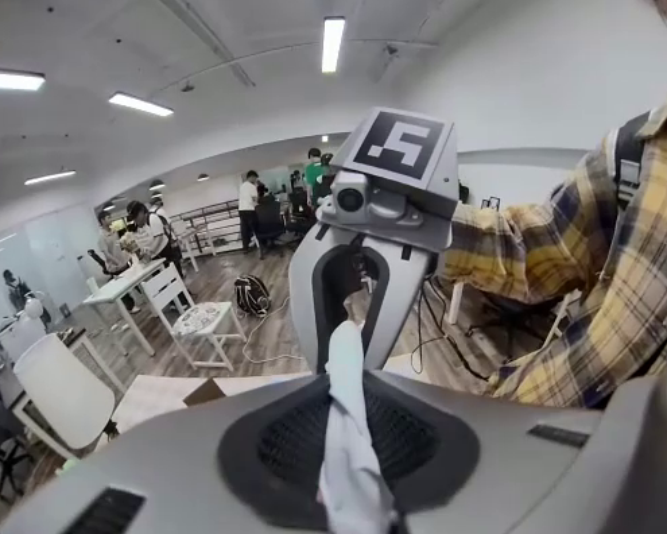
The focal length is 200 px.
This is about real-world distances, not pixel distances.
**Please compute the straight-line distance between pixel 183,308 and pixel 337,100.**
14.3 feet

**Find the distance between pixel 276,131 and pixel 169,181.**
9.9 feet

**Which is nearest the camera out of pixel 276,131 and pixel 169,181?**
pixel 276,131

